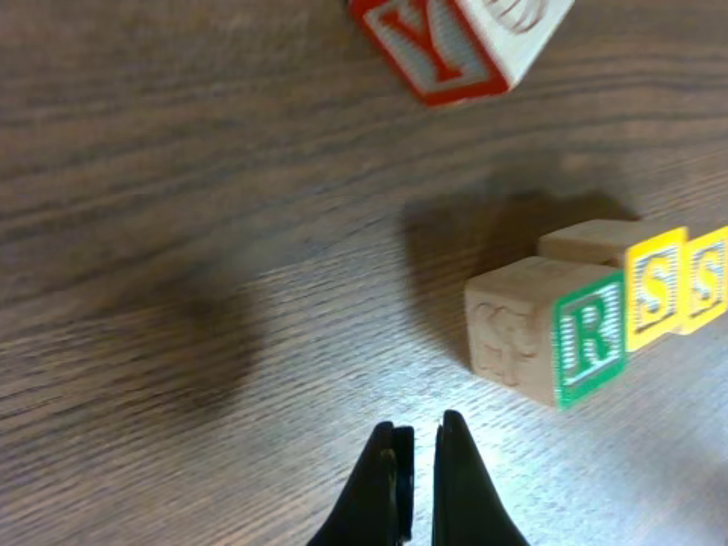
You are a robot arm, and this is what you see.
lens-to-surface at [636, 28] distance - 16 centimeters
nearer to lens (the surface at [433, 395] / the surface at [290, 153]) - The surface at [290, 153]
estimated 3D distance, the surface at [636, 28] to the surface at [290, 153] - 14 centimeters
camera depth of the surface at [176, 216] - 10 centimeters
range to the surface at [161, 294] - 10 centimeters
depth at the surface at [448, 320] - 14 centimeters
